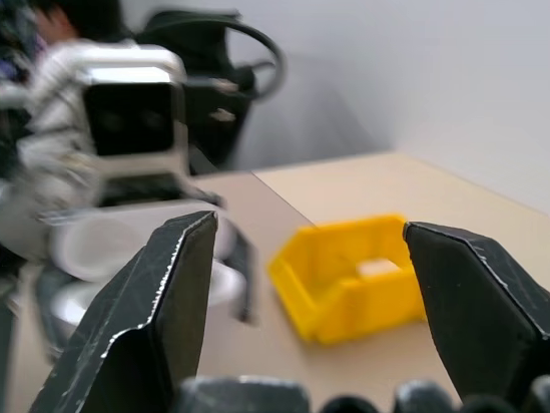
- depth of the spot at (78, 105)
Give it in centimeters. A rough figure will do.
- Around 17 centimeters
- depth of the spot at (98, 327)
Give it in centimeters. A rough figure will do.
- Around 6 centimeters
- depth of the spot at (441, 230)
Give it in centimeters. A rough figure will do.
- Around 9 centimeters
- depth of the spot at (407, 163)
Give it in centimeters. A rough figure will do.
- Around 86 centimeters
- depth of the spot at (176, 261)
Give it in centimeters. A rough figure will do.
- Around 7 centimeters
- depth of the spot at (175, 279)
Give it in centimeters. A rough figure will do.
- Around 7 centimeters
